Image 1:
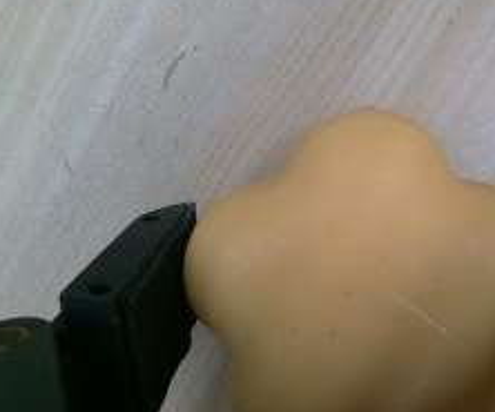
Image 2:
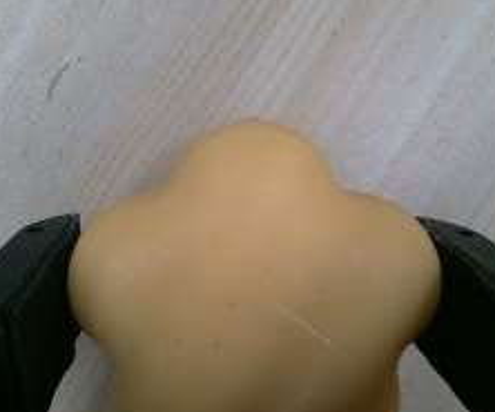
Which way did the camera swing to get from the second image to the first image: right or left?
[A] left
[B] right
A
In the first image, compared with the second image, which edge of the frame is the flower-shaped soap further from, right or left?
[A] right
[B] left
B
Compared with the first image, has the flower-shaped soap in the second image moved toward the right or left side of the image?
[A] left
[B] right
A
